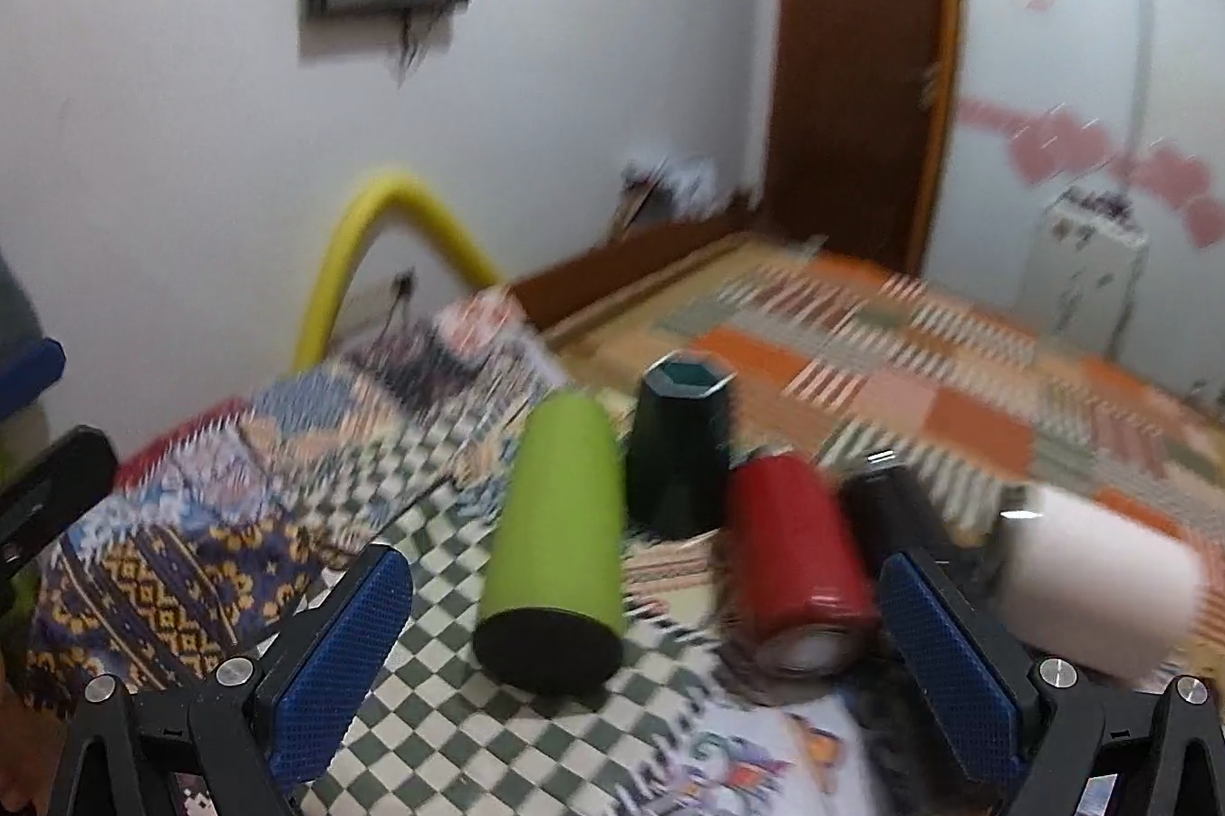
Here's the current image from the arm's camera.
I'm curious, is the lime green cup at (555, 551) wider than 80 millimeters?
no
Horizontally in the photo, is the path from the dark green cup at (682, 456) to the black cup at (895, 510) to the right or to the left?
right
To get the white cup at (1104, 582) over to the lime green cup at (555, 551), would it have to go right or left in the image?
left
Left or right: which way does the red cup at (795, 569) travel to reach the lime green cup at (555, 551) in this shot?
left
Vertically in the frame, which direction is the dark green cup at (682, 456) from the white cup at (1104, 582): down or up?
up
